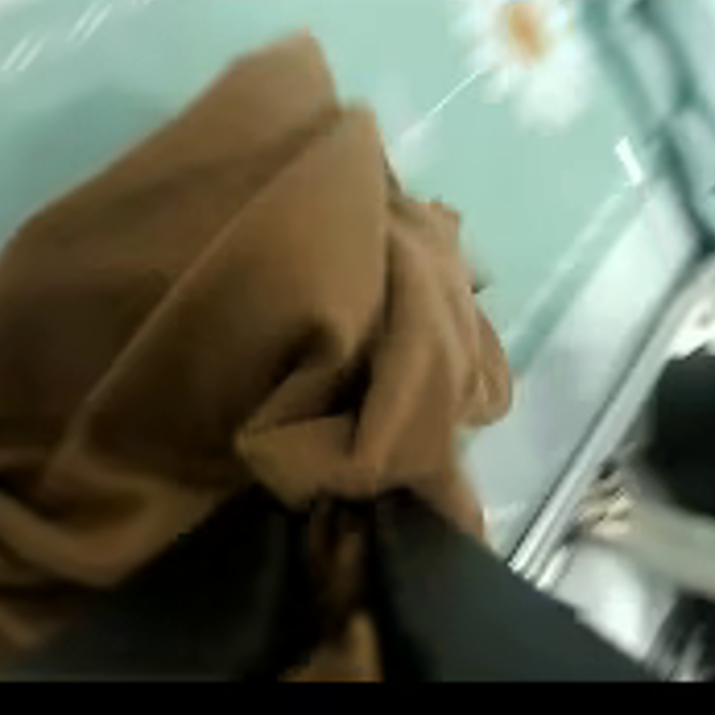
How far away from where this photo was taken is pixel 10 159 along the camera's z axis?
34.6cm

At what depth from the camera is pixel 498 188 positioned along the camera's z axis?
51.9 centimetres

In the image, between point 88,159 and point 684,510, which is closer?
point 88,159

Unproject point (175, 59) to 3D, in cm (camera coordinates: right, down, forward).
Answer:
(-7.5, -12.2, 40.5)

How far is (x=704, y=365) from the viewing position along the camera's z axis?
0.562 metres

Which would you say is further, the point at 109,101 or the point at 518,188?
the point at 518,188

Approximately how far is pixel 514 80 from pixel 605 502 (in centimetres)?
23.2

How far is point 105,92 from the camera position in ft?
1.245

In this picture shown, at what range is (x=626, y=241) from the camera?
595 millimetres

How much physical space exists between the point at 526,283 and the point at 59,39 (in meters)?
0.264

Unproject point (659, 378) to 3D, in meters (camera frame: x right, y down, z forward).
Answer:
(0.177, 0.012, 0.584)

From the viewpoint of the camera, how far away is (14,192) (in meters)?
0.344

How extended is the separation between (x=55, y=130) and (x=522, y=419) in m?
0.266

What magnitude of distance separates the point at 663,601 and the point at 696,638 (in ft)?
0.126

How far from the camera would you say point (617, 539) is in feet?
1.690

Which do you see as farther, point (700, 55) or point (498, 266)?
point (700, 55)

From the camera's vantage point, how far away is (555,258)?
1.783 ft

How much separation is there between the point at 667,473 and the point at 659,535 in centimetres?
6.3

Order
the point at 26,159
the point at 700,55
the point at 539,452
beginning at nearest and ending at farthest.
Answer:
the point at 26,159, the point at 539,452, the point at 700,55

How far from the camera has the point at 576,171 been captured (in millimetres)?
570

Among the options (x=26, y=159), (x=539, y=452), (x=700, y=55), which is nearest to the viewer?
(x=26, y=159)

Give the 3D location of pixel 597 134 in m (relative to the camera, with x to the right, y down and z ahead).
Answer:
(0.142, -0.133, 0.591)
